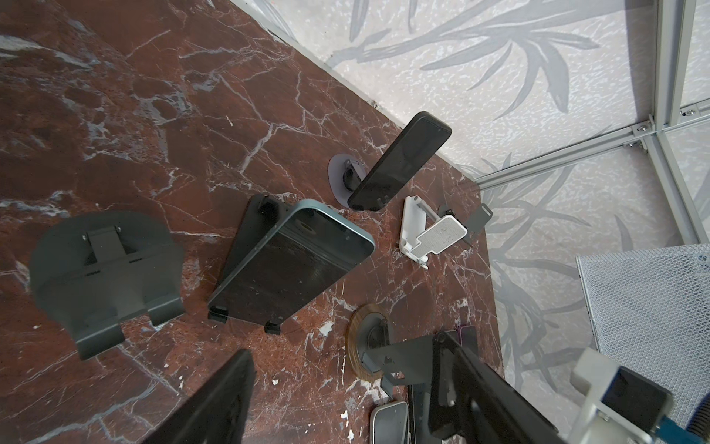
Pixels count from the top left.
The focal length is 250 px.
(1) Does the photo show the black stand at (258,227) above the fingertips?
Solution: yes
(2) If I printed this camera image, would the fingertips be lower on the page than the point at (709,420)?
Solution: no
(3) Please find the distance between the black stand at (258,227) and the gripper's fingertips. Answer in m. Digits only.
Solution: 0.215
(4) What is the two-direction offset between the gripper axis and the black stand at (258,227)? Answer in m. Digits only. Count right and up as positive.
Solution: (-0.103, -0.042)
